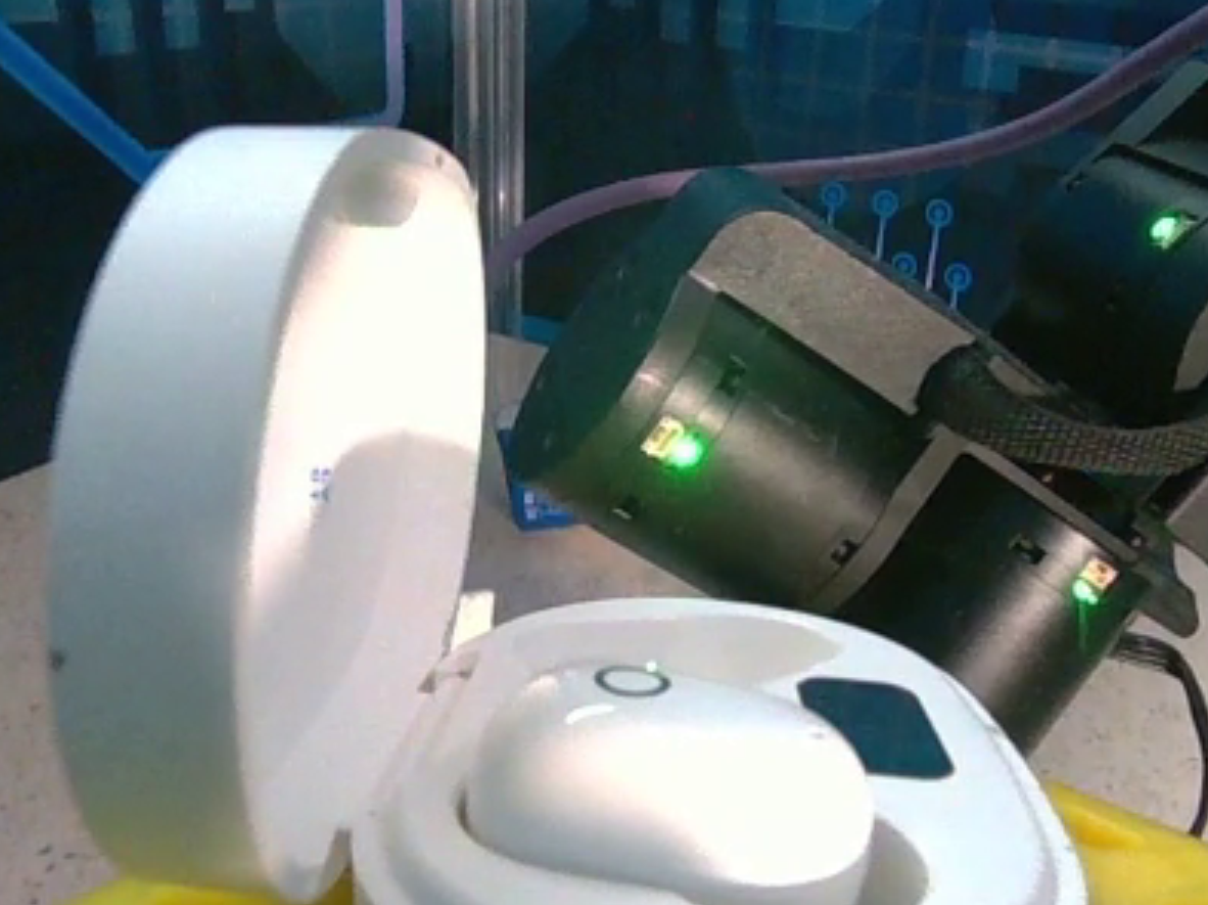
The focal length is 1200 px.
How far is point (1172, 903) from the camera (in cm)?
6.7
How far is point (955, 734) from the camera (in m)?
0.074
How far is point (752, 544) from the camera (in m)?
0.205
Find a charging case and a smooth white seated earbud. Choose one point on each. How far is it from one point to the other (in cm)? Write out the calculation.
Charging case: pixel (249, 489), depth ≈ 4.5 cm
Smooth white seated earbud: pixel (639, 774), depth ≈ 5.8 cm
Difference across the image ≈ 2.0 cm
Depth difference = 5.8 - 4.5 = 1.3 cm
Straight-line distance = √(difference across the image² + depth difference²) = √(2.0² + 1.3²) = 2.4 cm
